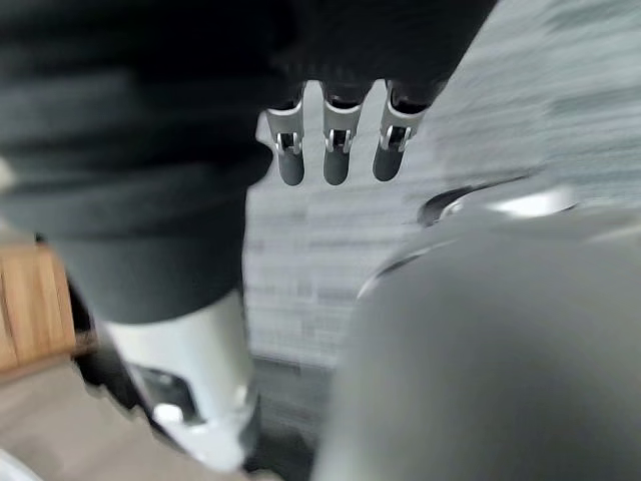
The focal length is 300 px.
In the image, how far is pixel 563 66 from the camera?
487 mm

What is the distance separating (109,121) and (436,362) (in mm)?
132

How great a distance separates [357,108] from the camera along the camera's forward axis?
0.481 ft

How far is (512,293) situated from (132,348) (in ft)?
0.49

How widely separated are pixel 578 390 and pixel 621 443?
18mm

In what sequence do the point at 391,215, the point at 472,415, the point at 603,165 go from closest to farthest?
the point at 472,415 < the point at 603,165 < the point at 391,215

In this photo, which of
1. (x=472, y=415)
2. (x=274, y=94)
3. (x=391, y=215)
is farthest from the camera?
(x=391, y=215)

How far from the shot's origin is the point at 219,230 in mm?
65

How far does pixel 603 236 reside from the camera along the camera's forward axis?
147 millimetres

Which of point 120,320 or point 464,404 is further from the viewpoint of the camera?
point 464,404

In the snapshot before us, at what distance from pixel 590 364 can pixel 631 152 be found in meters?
0.56

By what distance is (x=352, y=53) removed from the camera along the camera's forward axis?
0.06 meters

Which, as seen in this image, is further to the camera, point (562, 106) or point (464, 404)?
point (562, 106)

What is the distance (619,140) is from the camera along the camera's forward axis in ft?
1.51

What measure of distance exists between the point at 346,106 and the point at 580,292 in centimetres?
13.0

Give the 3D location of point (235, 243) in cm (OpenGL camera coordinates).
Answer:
(-1.8, 0.2, -7.1)

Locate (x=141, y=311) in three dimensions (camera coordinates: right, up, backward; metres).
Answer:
(-0.037, -0.013, -0.065)

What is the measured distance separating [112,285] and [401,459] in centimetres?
10.6

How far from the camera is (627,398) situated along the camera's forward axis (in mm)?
94

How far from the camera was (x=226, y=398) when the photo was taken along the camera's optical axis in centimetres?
8.1

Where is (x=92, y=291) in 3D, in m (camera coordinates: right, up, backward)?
(-0.046, -0.008, -0.063)

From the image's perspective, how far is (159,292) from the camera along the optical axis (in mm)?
64

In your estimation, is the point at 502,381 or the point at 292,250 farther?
the point at 292,250
